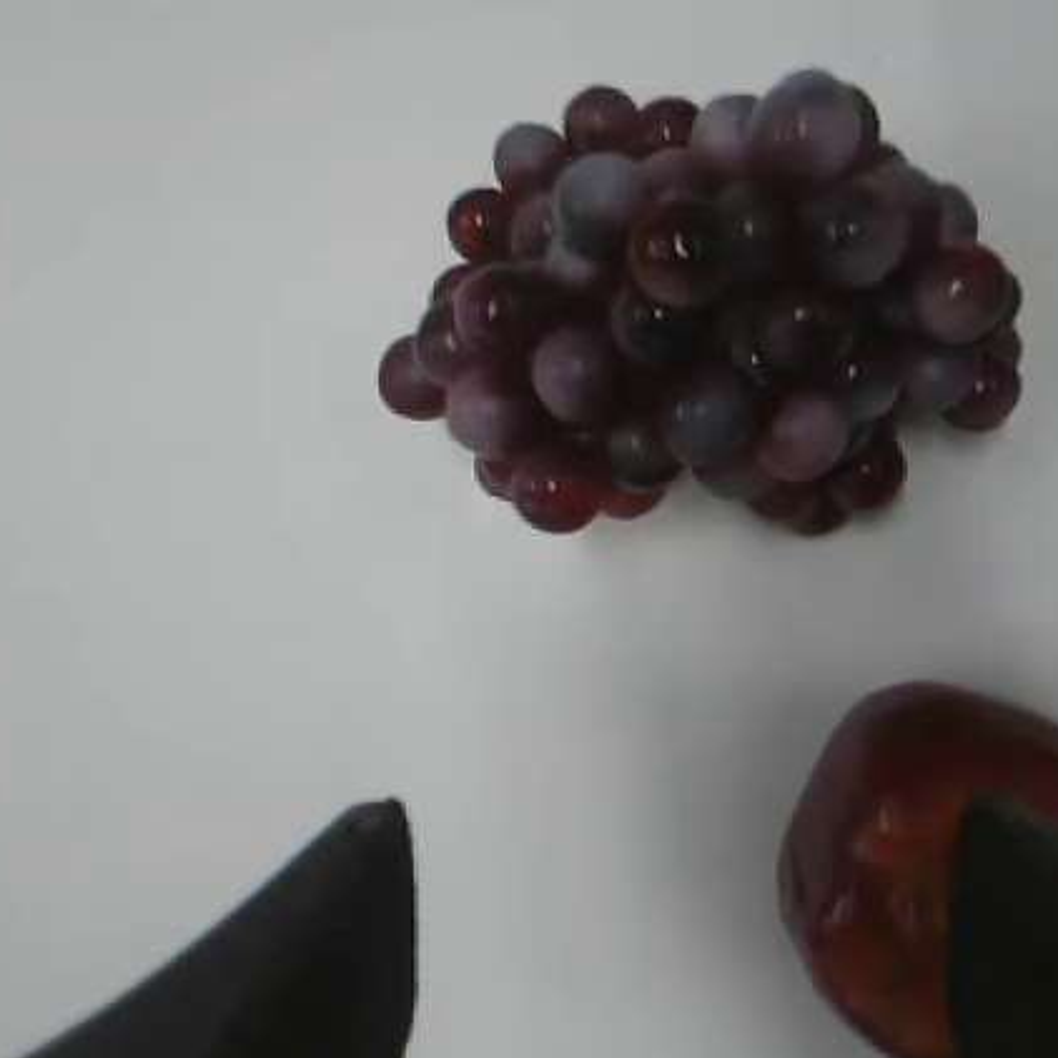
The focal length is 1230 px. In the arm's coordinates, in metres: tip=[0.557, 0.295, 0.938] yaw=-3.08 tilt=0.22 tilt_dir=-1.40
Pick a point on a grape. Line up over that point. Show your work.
Grape: pixel (409, 389)
Going straight down, the gripper lands at: (689, 603)
Gap right in the image ≈ -0.060 m
Gap up in the image ≈ 0.050 m
Image right, in the arm's axes = (cos(yaw), sin(yaw)) = (cos(-3.08), sin(-3.08)) = (-0.998, -0.062)
Image up, in the arm's axes = (-sin(yaw), cos(yaw)) = (0.062, -0.998)
Move = gap right × image right + gap up × image up = -0.060 × (-0.998, -0.062) + 0.050 × (0.062, -0.998) = (0.063, -0.046) m
Target = tip + move = (0.557, 0.295) + (0.063, -0.046) = (0.620, 0.249) m
Distance to move = √(0.063² + (-0.046)²) = 0.078 m
Lined up already (within 0.02 m)? 0.078 ≥ 0.02, so no
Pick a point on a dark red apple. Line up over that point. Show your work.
Dark red apple: pixel (866, 858)
Going straight down, the gripper lands at: (689, 603)
Gap right in the image ≈ 0.032 m
Gap up in the image ≈ -0.033 m
Image right, in the arm's axes = (cos(yaw), sin(yaw)) = (cos(-3.08), sin(-3.08)) = (-0.998, -0.062)
Image up, in the arm's axes = (-sin(yaw), cos(yaw)) = (0.062, -0.998)
Move = gap right × image right + gap up × image up = 0.032 × (-0.998, -0.062) + (-0.033) × (0.062, -0.998) = (-0.034, 0.031) m
Target = tip + move = (0.557, 0.295) + (-0.034, 0.031) = (0.523, 0.326) m
Distance to move = √((-0.034)² + 0.031²) = 0.046 m
Lined up already (within 0.02 m)? 0.046 ≥ 0.02, so no
